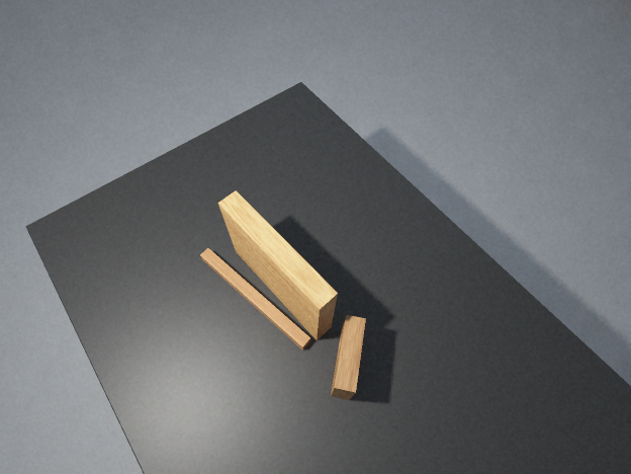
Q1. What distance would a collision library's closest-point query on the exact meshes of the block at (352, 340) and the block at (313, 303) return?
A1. about 18 mm

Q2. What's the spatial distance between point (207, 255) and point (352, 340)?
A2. about 298 mm

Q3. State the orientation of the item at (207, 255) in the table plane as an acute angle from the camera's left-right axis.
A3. about 41 degrees

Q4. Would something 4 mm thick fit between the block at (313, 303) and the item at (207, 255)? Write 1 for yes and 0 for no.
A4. 1

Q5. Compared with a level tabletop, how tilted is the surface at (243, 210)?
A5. about 0 degrees

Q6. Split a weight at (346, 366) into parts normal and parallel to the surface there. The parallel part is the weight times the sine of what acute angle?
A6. about 0 degrees

